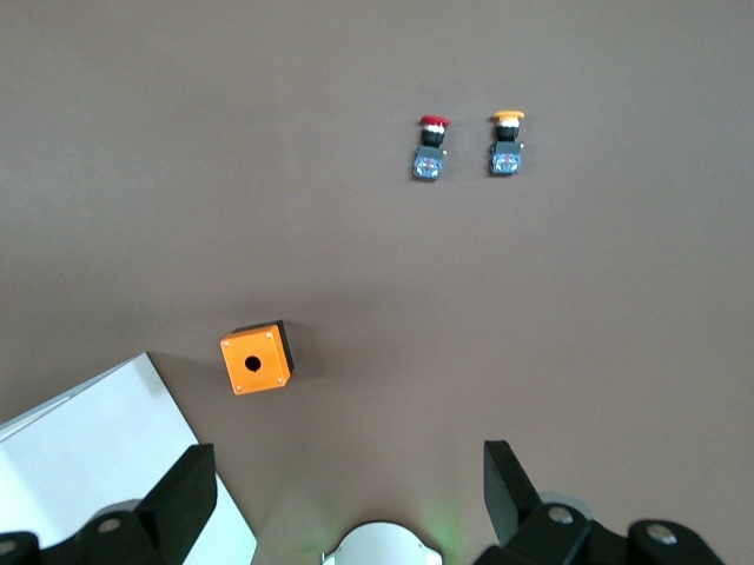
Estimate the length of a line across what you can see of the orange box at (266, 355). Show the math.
True size ≈ 8.5 cm
Edge pixels: (226, 366), (289, 350)
Size in pixels = sqrt((289 - 226)^2 + (366 - 350)^2) = 65 px
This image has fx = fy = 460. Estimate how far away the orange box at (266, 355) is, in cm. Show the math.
Distance from the camera = focal length * true size / size in pixels = 460 * 8.5 / 65 = 60.2 cm
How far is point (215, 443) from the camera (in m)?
0.692
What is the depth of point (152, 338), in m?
0.666
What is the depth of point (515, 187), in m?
0.616
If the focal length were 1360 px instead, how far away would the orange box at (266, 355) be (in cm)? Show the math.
Distance from the camera = focal length * true size / size in pixels = 1360 * 8.5 / 65 = 177.8 cm
